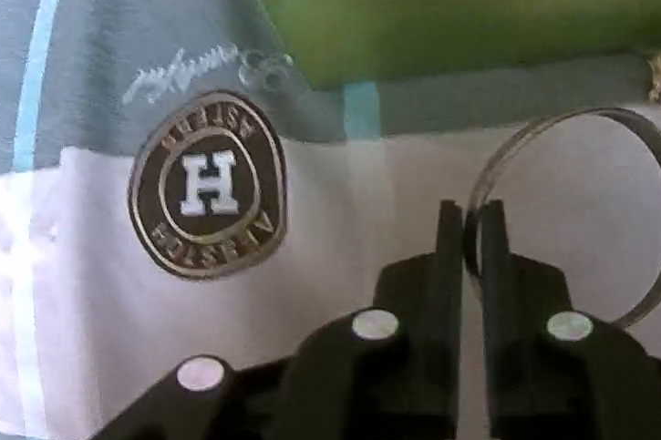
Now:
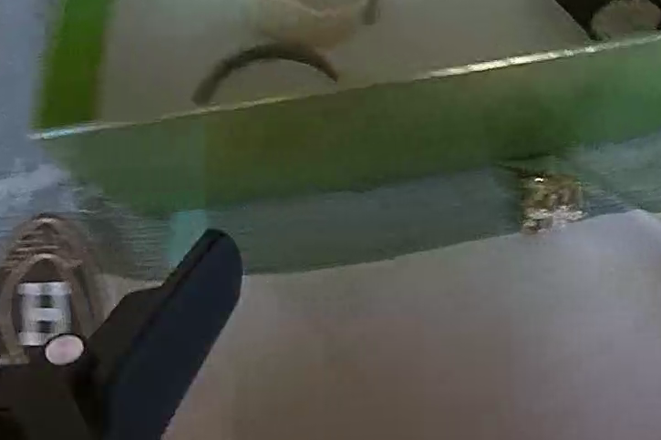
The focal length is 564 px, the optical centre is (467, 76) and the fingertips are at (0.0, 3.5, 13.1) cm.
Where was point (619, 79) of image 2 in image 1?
out of view
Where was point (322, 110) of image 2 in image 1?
out of view
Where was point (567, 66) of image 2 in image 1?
out of view
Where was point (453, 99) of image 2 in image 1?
out of view
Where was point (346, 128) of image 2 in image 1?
[511, 4]
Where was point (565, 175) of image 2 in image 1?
out of view
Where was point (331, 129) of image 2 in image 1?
[499, 4]
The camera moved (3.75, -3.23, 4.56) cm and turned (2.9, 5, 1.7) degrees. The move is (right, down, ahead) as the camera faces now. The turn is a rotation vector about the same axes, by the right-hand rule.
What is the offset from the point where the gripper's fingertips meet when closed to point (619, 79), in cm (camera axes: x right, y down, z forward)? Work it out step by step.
Match in image 1: out of view, so can't triangulate
Depth ≈ 15.8 cm
Right of the camera = (x − centre x) × depth ÷ focal length = (619 − 467) × 15.8 ÷ 564 = 4.3 cm
Down from the camera = (y − centre y) × depth ÷ focal length = (79 − 76) × 15.8 ÷ 564 = 0.1 cm
Offset = (right, down, depth) − fingertips = (4.3, 0.1, 15.8) − (0.0, 3.5, 13.1) = (4.3, -3.4, 2.7) cm
Is that point where the fingertips would close? no
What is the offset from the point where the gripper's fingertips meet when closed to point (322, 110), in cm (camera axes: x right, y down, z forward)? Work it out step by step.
Match in image 1: out of view, so can't triangulate
Depth ≈ 13.7 cm
Right of the camera = (x − centre x) × depth ÷ focal length = (322 − 467) × 13.7 ÷ 564 = -3.5 cm
Down from the camera = (y − centre y) × depth ÷ focal length = (110 − 76) × 13.7 ÷ 564 = 0.8 cm
Offset = (right, down, depth) − fingertips = (-3.5, 0.8, 13.7) − (0.0, 3.5, 13.1) = (-3.5, -2.7, 0.6) cm
Is that point where the fingertips would close? no
